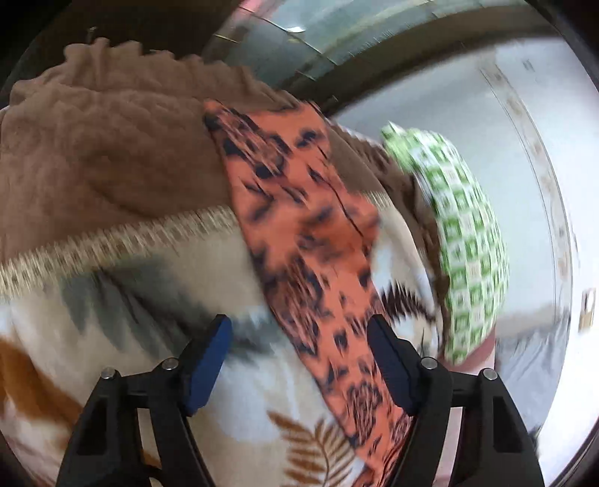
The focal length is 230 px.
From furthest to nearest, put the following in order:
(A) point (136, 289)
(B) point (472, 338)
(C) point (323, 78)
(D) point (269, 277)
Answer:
(C) point (323, 78) > (B) point (472, 338) > (D) point (269, 277) > (A) point (136, 289)

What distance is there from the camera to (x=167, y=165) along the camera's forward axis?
4.23 inches

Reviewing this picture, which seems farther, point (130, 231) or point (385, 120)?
point (385, 120)

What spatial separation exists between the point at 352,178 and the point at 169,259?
197mm

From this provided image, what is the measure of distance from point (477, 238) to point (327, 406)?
1.362ft

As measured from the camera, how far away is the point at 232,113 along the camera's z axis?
148 millimetres

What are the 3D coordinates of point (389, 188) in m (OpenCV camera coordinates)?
(0.126, -0.096, 0.290)

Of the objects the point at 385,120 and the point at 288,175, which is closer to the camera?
the point at 288,175

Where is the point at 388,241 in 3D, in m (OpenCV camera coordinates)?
(0.116, -0.021, 0.281)

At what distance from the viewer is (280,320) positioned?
15.0 cm

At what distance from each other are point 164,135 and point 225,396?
0.517 feet

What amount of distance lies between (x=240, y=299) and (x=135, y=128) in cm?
12.3

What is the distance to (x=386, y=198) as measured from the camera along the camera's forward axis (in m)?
0.246

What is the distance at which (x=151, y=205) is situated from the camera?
3.87 inches

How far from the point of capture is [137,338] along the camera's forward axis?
81mm

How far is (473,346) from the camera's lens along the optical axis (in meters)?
0.371

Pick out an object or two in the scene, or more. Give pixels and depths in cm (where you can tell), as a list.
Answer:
- cream leaf-print blanket (131,300): 8.3 cm
- white wall (431,112): 62.9 cm
- brown fleece blanket (105,150)

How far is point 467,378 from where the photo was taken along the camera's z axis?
0.061m
